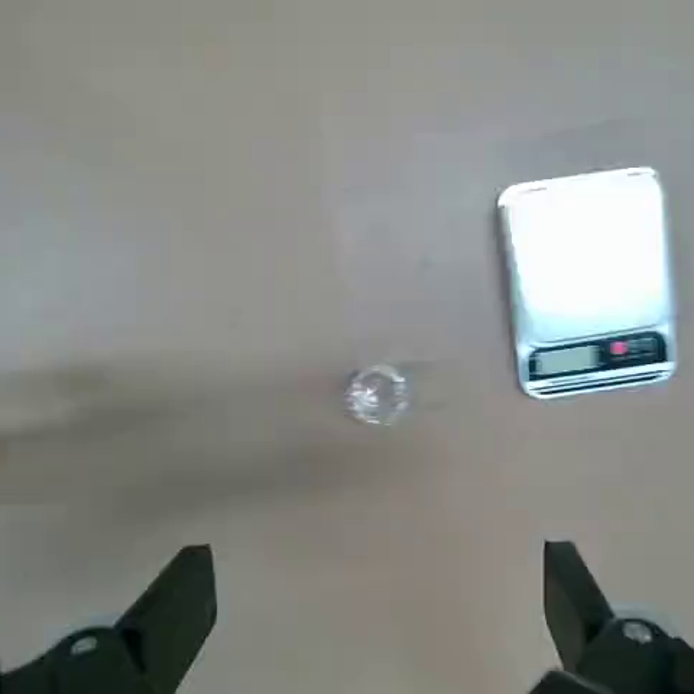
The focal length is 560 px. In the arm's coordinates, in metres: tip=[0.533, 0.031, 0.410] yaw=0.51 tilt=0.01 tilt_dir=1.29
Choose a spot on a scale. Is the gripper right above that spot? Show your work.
Scale: at (584, 237)
Spot straight below the gripper: (405, 361)
Error right in the picture: about 0.165 m
Error up in the picture: about 0.116 m
Picture right, in the arm's axes = (cos(yaw), sin(yaw)) = (cos(0.51), sin(0.51)) = (0.873, 0.488)
Picture up, in the arm's axes = (-sin(yaw), cos(yaw)) = (-0.488, 0.873)
Move = error right * picture right + error up * picture up = 0.165 * (0.873, 0.488) + 0.116 * (-0.488, 0.873) = (0.087, 0.182) m
New position = tip + move = (0.533, 0.031) + (0.087, 0.182) = (0.620, 0.213) m
Distance to move = sqrt(0.087^2 + 0.182^2) = 0.202 m
Lined up (within 0.02 m)? 0.202 >= 0.02, so no
